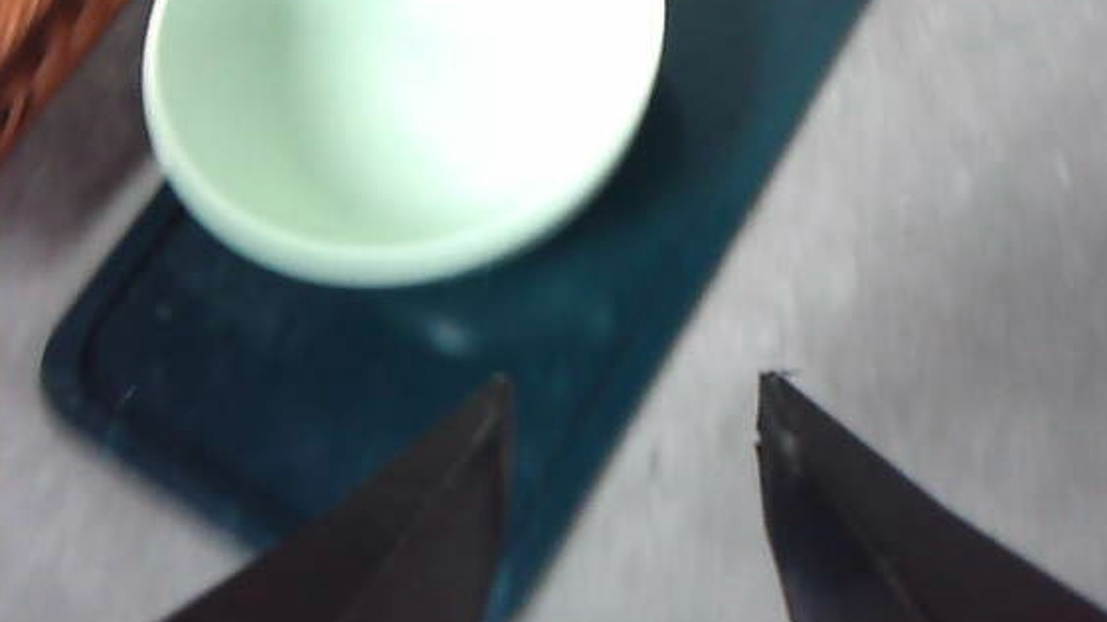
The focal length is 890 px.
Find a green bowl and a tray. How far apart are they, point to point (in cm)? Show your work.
Green bowl: pixel (406, 36), depth ≈ 27.8 cm
Tray: pixel (255, 389), depth ≈ 25.8 cm
Gap across the image ≈ 11.2 cm
Depth gap = 27.8 - 25.8 = 2.0 cm
Total distance = sqrt(gap across the image^2 + depth gap^2) = sqrt(11.2^2 + 2.0^2) = 11.4 cm
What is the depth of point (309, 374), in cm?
25.9
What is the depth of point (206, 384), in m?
0.260
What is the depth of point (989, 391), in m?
0.243
